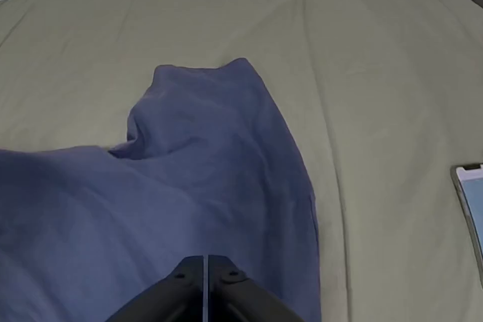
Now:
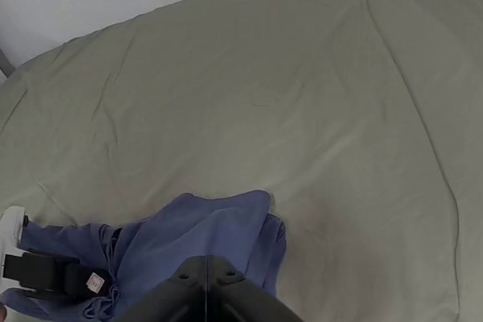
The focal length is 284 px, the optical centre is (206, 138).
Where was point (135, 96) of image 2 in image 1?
out of view
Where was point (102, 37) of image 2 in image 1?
[0, 10]
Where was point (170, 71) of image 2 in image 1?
[33, 73]
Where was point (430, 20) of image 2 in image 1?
[383, 38]
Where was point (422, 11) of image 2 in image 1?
[374, 23]
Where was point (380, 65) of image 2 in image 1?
[297, 100]
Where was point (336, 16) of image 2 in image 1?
[256, 15]
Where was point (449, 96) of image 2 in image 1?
[390, 165]
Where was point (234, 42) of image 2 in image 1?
[117, 37]
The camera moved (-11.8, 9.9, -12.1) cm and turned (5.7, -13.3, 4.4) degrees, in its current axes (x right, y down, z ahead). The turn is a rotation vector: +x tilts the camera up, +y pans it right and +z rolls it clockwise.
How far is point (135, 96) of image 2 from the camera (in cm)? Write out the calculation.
Same point in image 1: out of view, so can't triangulate
Estimated depth ≈ 59.0 cm
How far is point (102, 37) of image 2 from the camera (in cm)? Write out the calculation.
Same point in image 1: (0, 10)
Lens distortion: too large to triangulate
Estimated depth ≈ 101.6 cm
